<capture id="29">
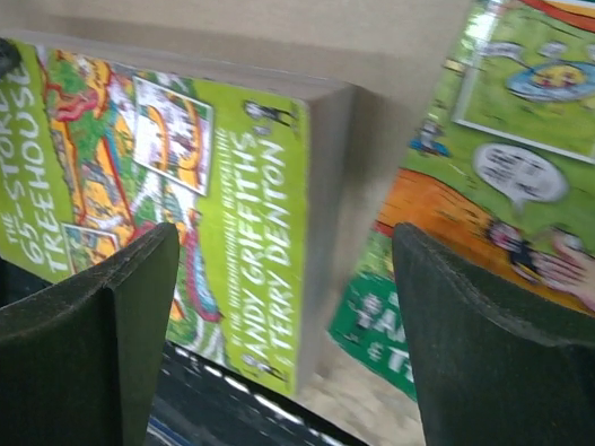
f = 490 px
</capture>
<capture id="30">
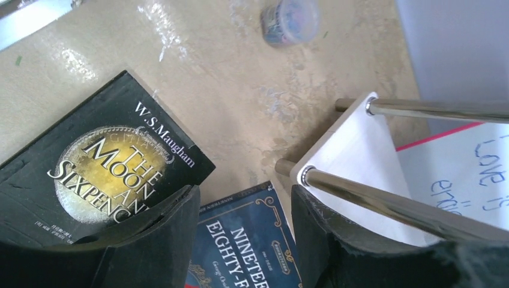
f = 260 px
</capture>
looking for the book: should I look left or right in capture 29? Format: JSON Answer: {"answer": "left"}
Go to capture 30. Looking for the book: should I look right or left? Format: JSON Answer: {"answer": "left"}
